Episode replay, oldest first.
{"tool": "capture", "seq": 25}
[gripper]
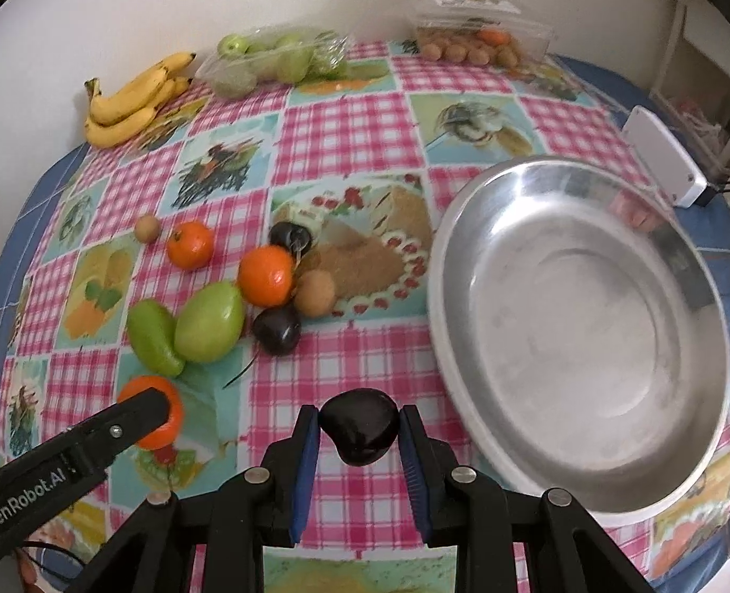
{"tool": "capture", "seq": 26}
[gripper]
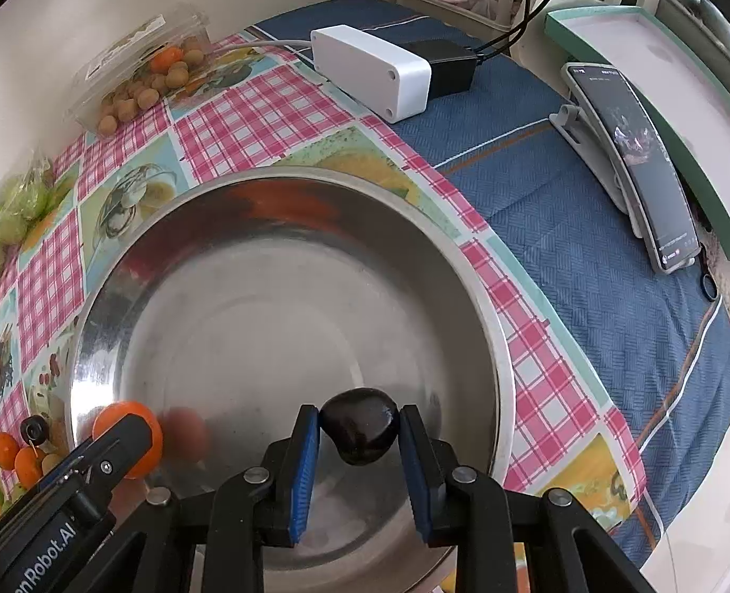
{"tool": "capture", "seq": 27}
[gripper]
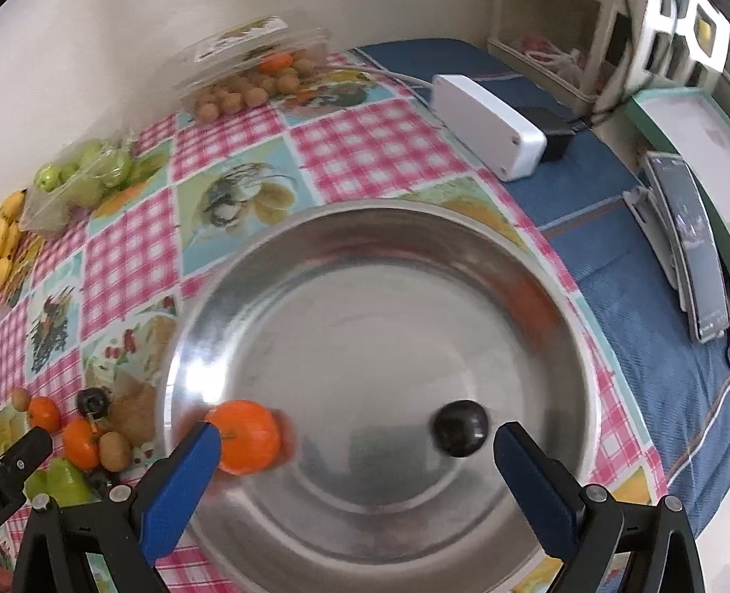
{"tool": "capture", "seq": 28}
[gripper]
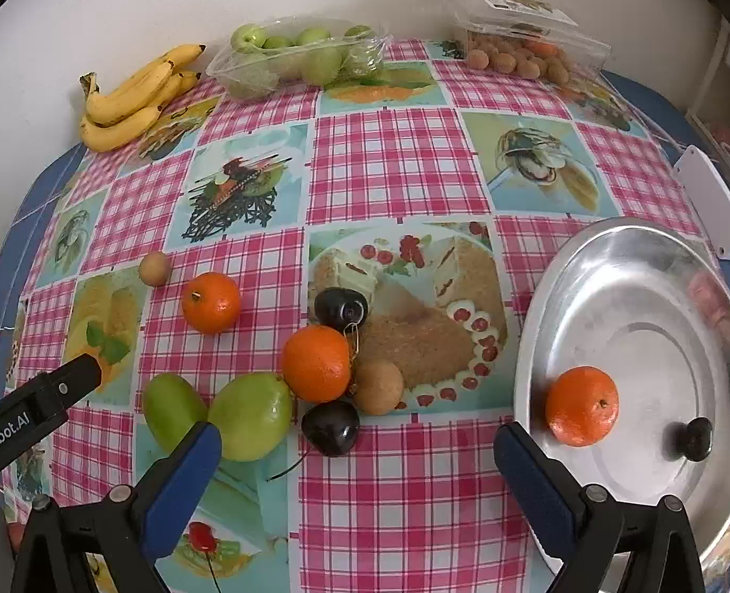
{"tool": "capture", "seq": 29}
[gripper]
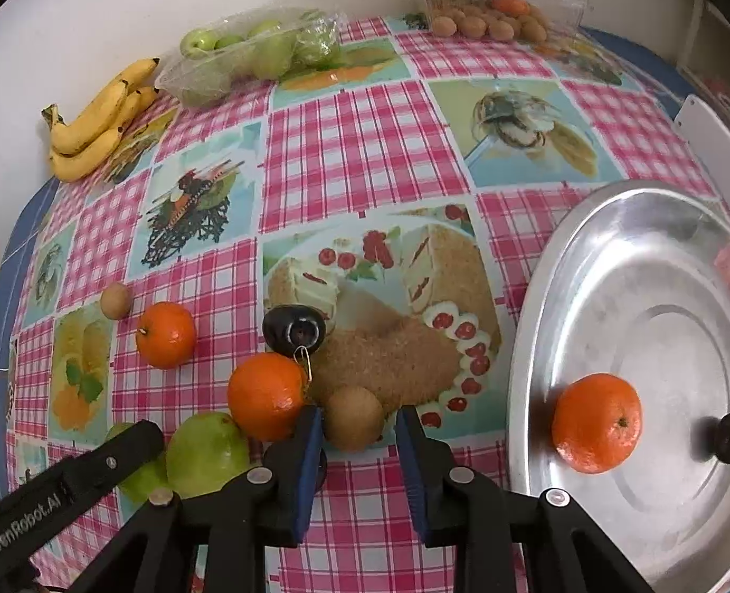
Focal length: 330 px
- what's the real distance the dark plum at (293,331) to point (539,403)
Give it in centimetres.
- 10.6 centimetres
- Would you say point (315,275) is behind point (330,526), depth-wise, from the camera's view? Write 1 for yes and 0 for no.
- 1
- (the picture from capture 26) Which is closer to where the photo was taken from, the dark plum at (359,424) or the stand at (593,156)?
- the dark plum
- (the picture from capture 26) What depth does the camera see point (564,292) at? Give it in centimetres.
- 16.1 centimetres
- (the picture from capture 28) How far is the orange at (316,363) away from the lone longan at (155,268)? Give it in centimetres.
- 14.8 centimetres
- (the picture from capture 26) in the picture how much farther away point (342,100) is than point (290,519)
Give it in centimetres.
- 16.6 centimetres
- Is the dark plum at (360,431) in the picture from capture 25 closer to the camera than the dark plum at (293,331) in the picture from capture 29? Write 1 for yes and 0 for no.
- 1
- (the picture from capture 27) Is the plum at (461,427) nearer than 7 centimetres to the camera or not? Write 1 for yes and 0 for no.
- 0
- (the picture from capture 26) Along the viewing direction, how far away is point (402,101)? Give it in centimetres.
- 19.4 centimetres
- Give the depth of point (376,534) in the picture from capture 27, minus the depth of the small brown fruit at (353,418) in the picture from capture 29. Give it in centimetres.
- 2.0 centimetres
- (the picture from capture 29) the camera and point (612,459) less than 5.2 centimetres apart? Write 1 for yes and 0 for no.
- 0
